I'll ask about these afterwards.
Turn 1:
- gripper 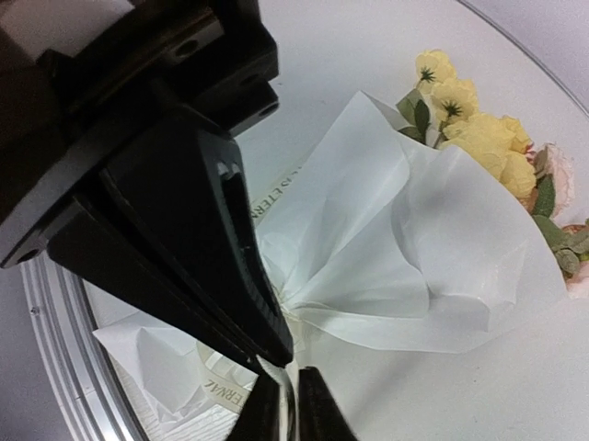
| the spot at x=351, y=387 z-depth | 10.0 in |
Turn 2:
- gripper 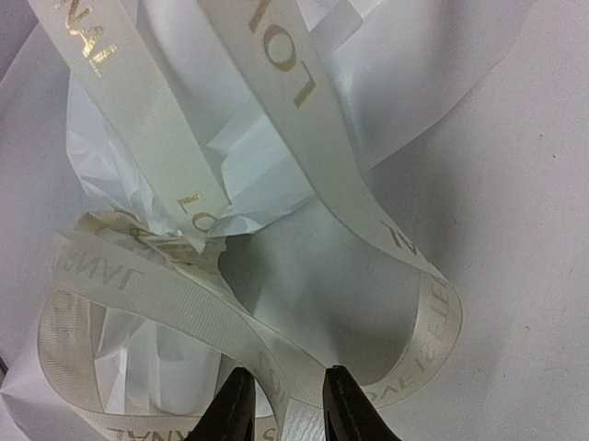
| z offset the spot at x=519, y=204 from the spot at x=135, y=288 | 1.1 in |
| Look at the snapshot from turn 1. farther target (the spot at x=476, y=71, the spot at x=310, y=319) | The spot at x=476, y=71 |
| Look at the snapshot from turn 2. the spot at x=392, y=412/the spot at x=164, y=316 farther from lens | The spot at x=392, y=412 |
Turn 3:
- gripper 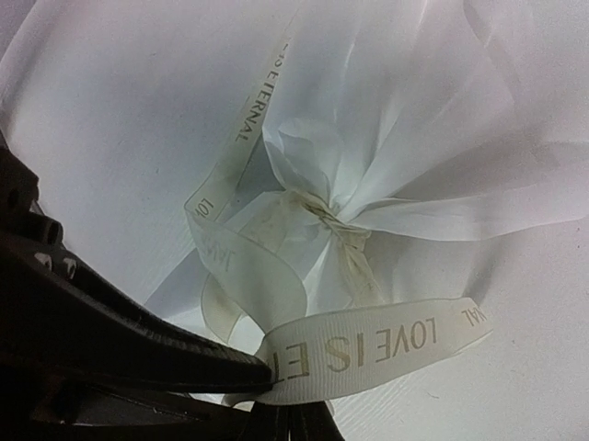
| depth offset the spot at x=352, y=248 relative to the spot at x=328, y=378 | 3.5 in |
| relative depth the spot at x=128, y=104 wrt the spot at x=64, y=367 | 8.3 in |
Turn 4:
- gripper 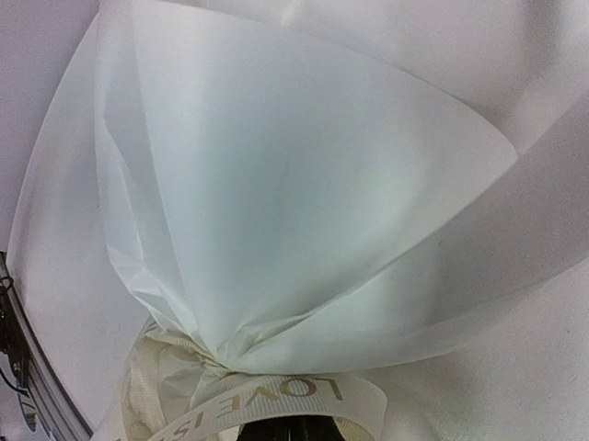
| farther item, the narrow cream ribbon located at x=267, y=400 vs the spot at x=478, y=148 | The spot at x=478, y=148 |
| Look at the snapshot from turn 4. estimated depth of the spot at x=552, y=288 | 3.8 in |
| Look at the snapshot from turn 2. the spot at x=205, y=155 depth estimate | 3.7 in |
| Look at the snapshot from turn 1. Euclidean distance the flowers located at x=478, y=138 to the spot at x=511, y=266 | 4.2 in |
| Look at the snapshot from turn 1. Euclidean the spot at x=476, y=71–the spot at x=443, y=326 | 14.0 in |
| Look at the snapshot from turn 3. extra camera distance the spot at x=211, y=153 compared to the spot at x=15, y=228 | 6.4 in |
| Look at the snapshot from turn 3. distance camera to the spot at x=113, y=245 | 10.3 in |
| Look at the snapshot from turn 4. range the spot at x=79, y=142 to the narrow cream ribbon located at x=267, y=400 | 14.5 in |
